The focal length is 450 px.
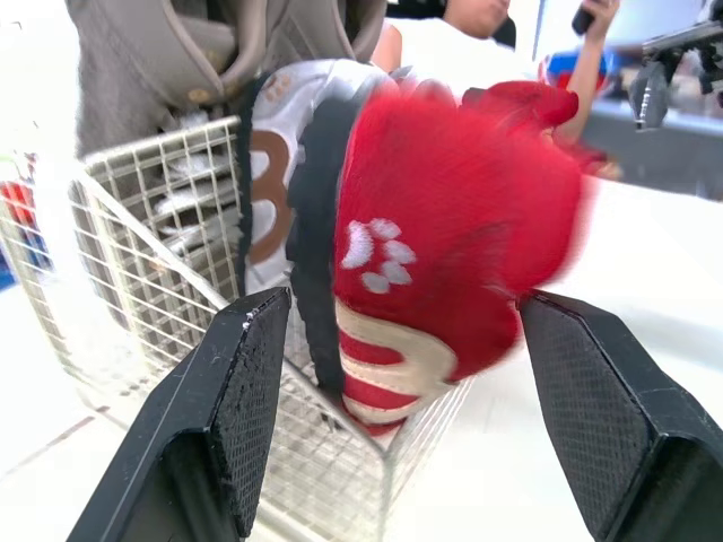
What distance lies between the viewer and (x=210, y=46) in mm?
200

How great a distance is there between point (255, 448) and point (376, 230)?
47mm

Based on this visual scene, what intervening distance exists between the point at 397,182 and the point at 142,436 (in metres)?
0.06

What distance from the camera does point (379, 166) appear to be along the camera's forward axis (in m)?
0.09

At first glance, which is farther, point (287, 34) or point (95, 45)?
point (287, 34)

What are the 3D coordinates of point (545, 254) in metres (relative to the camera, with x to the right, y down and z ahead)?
(0.037, -0.003, 0.092)

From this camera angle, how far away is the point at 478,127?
0.09 meters

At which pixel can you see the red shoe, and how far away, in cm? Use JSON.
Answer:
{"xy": [453, 225], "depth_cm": 9.0}

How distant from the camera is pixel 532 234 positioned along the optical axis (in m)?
0.09

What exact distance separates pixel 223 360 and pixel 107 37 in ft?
0.53

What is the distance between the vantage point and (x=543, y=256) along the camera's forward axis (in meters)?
0.09

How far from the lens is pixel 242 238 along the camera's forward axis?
0.25 metres

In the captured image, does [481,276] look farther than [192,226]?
No

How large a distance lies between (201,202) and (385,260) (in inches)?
6.34

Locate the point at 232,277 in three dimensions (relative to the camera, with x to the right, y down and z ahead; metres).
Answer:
(-0.076, 0.006, 0.259)

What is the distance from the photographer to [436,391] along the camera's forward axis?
0.13 meters

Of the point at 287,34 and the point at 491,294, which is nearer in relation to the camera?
the point at 491,294

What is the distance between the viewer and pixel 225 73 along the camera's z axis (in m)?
0.21
